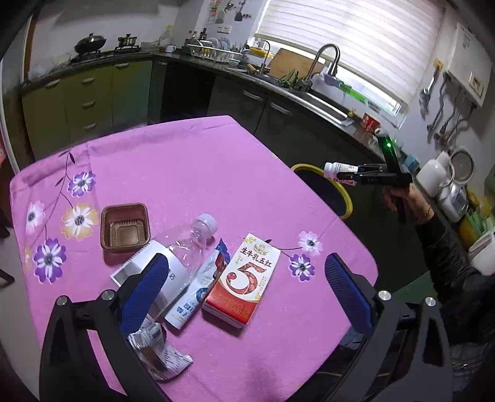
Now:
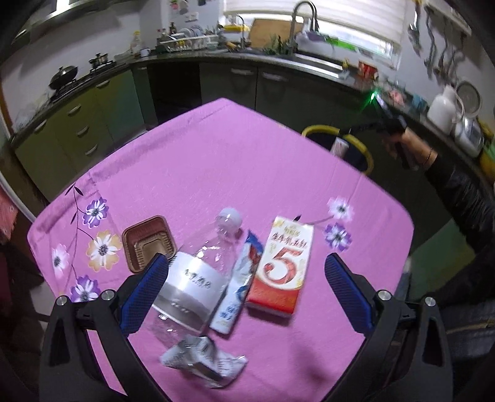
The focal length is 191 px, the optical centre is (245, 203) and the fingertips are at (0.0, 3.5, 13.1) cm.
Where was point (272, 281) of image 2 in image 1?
[232, 289]
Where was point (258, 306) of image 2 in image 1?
[214, 310]
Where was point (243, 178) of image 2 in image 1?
[227, 192]
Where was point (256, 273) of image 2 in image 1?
[219, 278]
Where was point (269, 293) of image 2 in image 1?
[227, 299]
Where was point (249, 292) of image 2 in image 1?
[208, 294]
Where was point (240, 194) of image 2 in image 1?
[220, 206]
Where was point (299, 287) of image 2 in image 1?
[256, 301]
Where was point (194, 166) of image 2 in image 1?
[185, 169]
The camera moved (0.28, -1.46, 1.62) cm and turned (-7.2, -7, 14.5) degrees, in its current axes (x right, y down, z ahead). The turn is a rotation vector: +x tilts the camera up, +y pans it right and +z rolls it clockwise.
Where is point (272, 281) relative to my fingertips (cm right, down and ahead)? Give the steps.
In image 1: (232, 289)
Lens distortion: small
With the camera's turn undone = (232, 289) rotated by (7.2, 7, -14.5) degrees = (273, 260)
Parallax in y = 260 − 281 = -21 px
Pixels from centre = 260 − 203 = 57 px
Depth = (focal length × move down − pixels from centre × move ahead) ÷ parallax = (191 × (-1.46) − 57 × 1.62) ÷ (-21) = (-278.86 − 92.34) ÷ (-21) = -371.2 ÷ (-21) = 17.7 cm
Right of the camera ≈ 2.6 cm
Down from the camera ≈ 7.8 cm
From the fingertips = (right, down, depth) − fingertips = (2.6, 7.8, 17.7) − (0.0, 3.5, 13.1) = (2.6, 4.3, 4.6) cm
Is that point where the fingertips would close? no
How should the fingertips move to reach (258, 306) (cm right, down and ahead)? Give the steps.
In image 1: (214, 310)
Lens distortion: too large to triangulate
Depth ≈ 17.7 cm
Right of the camera ≈ 1.3 cm
Down from the camera ≈ 10.7 cm
From the fingertips = (right, down, depth) − fingertips = (1.3, 10.7, 17.7) − (0.0, 3.5, 13.1) = (1.3, 7.2, 4.6) cm
Is that point where the fingertips would close? no
